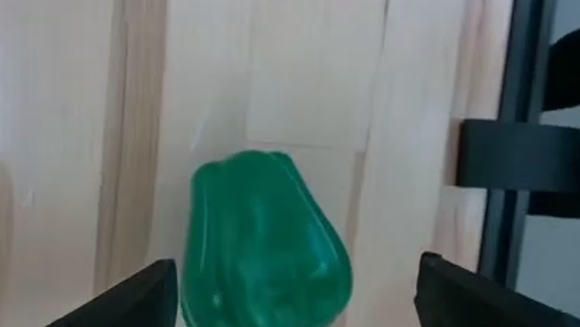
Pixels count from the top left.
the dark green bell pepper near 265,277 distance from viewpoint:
113 millimeters
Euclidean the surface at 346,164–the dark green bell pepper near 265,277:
65 millimeters
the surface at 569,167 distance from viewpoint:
190 millimeters
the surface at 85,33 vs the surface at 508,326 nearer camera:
the surface at 508,326
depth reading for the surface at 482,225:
189 millimeters
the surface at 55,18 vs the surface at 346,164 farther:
the surface at 346,164
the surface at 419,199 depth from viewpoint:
178 millimeters
